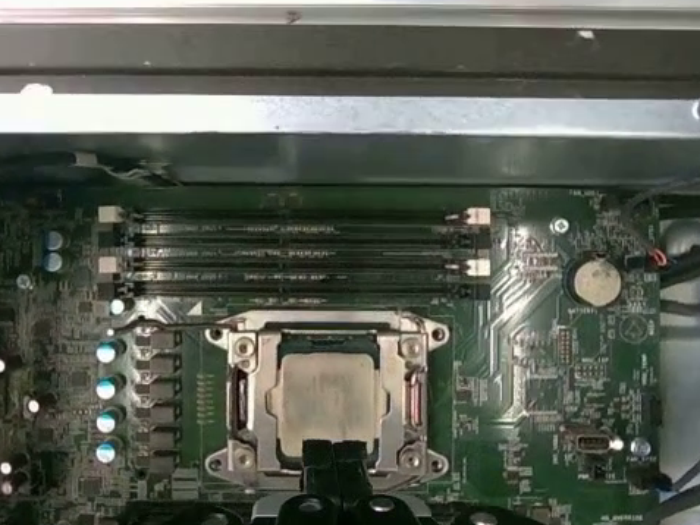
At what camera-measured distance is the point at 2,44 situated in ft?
0.301

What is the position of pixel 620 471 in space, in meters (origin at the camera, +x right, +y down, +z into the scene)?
(0.115, 0.089, 0.261)

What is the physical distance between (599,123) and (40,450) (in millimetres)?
243

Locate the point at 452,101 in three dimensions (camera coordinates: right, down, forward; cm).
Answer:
(1.7, -2.7, 10.0)

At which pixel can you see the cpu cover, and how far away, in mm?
[413, 354], 245 mm

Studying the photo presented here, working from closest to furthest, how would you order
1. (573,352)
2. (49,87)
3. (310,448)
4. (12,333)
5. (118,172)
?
(49,87) < (310,448) < (118,172) < (12,333) < (573,352)

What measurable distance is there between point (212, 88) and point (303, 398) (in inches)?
6.58

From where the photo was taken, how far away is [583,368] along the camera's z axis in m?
0.259

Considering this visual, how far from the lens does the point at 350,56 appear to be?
0.318 feet

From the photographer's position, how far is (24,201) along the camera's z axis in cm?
23.5

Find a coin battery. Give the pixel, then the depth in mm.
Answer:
(595, 277), 252 mm

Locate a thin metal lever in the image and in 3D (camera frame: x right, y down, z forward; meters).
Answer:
(192, 324), at (-0.066, 0.026, 0.241)

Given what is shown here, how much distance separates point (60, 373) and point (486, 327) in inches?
7.15

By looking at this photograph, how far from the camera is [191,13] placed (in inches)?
10.56

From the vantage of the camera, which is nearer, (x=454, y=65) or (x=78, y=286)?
(x=454, y=65)

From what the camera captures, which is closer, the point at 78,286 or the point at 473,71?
the point at 473,71

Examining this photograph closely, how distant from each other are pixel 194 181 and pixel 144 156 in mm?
38

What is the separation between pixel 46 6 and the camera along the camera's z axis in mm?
259

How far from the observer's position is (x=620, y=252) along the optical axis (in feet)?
0.849

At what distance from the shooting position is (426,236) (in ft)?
0.815
